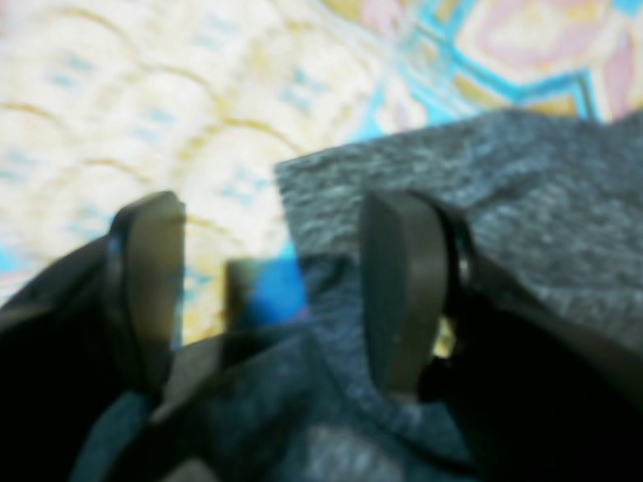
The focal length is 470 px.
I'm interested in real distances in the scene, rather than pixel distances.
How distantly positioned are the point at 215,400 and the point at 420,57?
0.327ft

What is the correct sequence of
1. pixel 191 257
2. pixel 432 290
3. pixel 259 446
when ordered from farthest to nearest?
1. pixel 191 257
2. pixel 259 446
3. pixel 432 290

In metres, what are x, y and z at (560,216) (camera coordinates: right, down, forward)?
(0.055, -0.006, 0.113)

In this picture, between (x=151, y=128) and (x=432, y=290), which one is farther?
(x=151, y=128)

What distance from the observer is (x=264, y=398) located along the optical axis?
0.104m

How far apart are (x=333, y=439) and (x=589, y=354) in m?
0.060

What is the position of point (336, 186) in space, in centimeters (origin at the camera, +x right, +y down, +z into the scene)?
(0.4, -1.4, 12.4)

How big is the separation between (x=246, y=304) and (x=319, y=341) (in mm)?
24

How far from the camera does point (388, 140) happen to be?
4.94 inches

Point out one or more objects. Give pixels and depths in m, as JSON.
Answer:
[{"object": "t-shirt", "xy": [592, 221], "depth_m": 0.114}]

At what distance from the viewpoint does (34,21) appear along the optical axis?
0.399 ft

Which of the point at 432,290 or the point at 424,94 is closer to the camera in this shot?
the point at 432,290

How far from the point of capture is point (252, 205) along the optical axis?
0.406 ft

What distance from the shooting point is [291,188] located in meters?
0.124

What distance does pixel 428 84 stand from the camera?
0.126 metres

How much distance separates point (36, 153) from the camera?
0.121m

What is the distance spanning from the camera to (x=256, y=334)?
12.1 cm

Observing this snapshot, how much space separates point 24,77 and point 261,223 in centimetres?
7.5
